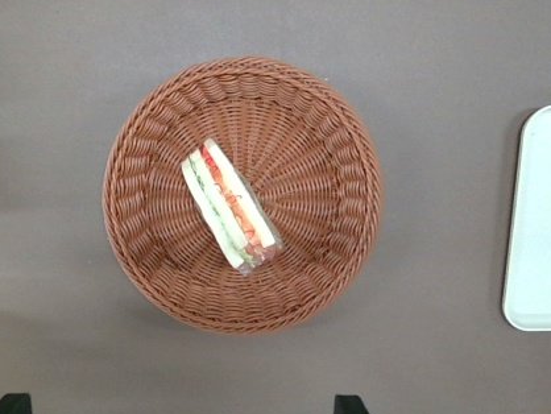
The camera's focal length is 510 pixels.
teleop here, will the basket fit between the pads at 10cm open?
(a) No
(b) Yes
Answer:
a
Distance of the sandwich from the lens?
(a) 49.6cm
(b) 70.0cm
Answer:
a
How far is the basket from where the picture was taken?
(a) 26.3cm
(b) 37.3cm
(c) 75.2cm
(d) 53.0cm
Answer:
d
